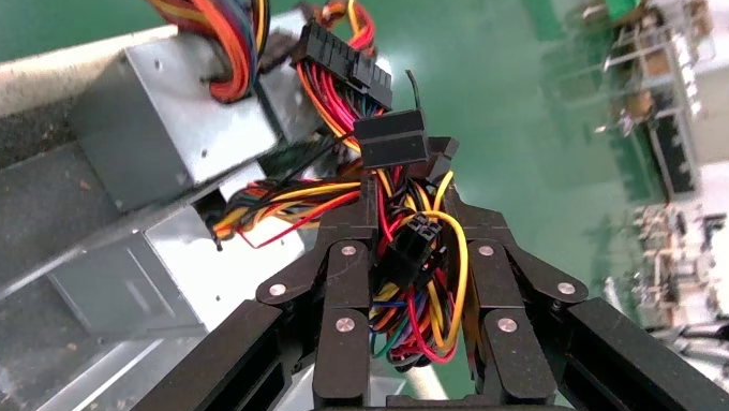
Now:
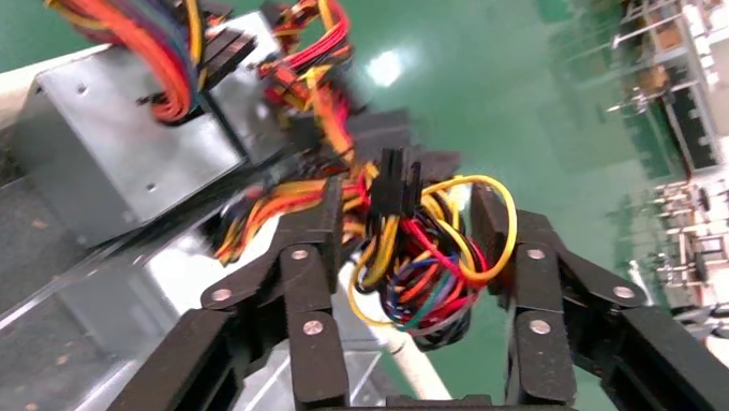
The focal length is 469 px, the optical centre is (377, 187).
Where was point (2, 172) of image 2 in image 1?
[55, 135]
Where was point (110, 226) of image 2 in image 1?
[154, 190]
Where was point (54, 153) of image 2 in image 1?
[118, 120]
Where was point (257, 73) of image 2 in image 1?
[298, 65]
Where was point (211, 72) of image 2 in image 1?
[267, 60]
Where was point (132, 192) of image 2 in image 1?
[189, 157]
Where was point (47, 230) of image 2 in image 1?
[91, 190]
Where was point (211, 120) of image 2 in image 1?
[257, 103]
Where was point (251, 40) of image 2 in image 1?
[297, 37]
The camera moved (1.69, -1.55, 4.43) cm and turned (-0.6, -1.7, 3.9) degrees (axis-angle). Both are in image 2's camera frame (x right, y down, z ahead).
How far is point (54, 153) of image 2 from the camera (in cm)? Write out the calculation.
Match in image 1: (118, 120)
Lens distortion: small
With the camera's turn undone = (118, 120) rotated by (0.6, 1.7, -3.9) degrees = (131, 133)
Parallax in x = 131 - 54 = 77 px
Pixels from centre = 131 - 377 = -246 px
Depth = (focal length × move right - pixels from centre × move ahead) / parallax = (469 × 1.69 - (-246) × 4.43) / 77 = (792.61 - (-1089.78)) / 77 = 1882.39 / 77 = 24.4 cm
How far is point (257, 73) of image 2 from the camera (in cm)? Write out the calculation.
Match in image 1: (298, 65)
Lens distortion: small
With the camera's turn undone = (298, 65) rotated by (0.6, 1.7, -3.9) degrees = (304, 66)
Parallax in x = 304 - 257 = 47 px
Pixels from centre = 304 - 377 = -73 px
Depth = (focal length × move right - pixels from centre × move ahead) / parallax = (469 × 1.69 - (-73) × 4.43) / 47 = (792.61 - (-323.39)) / 47 = 1116 / 47 = 23.7 cm
